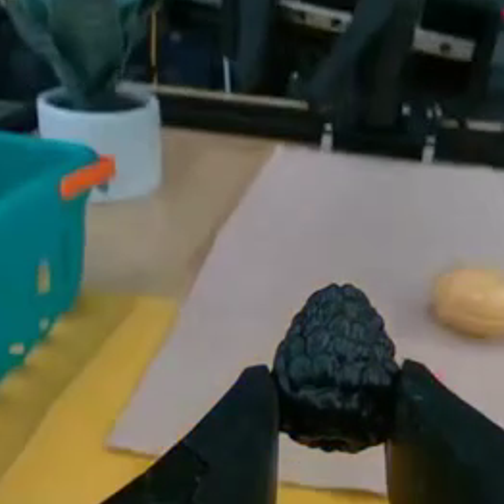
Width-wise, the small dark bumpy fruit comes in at 20 mm.
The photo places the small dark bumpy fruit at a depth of 100 mm.
